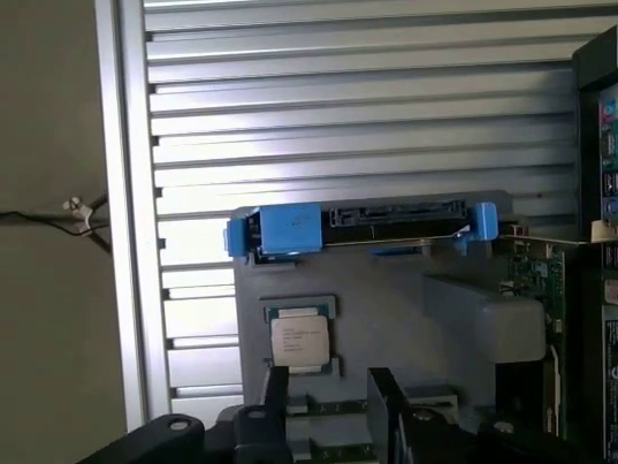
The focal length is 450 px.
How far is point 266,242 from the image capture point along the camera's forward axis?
0.616ft

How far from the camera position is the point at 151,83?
0.343 meters

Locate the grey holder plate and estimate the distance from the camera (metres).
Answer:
(409, 305), 0.343 metres

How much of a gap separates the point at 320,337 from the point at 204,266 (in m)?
0.104

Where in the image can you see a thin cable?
(18, 213)

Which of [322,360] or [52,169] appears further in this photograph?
[52,169]

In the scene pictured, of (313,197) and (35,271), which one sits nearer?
(313,197)

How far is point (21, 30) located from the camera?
1165 mm

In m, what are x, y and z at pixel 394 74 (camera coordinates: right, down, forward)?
(0.064, -0.119, 0.350)

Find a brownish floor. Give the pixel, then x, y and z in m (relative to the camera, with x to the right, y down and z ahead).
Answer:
(18, 352), at (-0.762, 0.317, 1.140)

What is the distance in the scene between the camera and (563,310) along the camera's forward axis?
0.270 metres

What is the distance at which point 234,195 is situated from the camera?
34.7 cm

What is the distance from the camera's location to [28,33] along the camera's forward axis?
116.5cm

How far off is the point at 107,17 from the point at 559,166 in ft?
1.181

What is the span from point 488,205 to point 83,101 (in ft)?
3.980

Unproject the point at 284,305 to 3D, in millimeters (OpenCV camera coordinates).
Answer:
(-18, 54, 330)

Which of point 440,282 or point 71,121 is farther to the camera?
point 71,121

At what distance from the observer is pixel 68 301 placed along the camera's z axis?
1140 millimetres

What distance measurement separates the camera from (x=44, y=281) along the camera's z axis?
1.140m

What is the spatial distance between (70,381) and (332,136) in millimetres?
1121

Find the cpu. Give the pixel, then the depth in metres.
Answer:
[302,340], 0.324 metres
